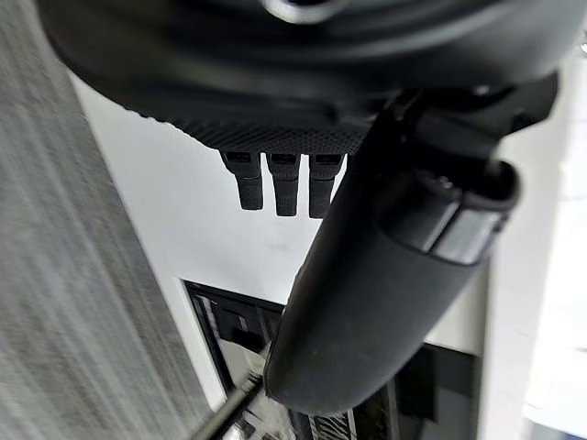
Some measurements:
Please give distance of the surface at [216, 278] from the surface at [204, 303]. [meters] Answer in JSON.
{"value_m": 0.115}
camera to the surface at [240, 137] distance pls
[meters] Answer in JSON.
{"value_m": 0.081}
In terms of distance to the camera, which is greater: the surface at [231, 148] or the surface at [204, 303]? Answer in JSON.
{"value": "surface at [204, 303]"}
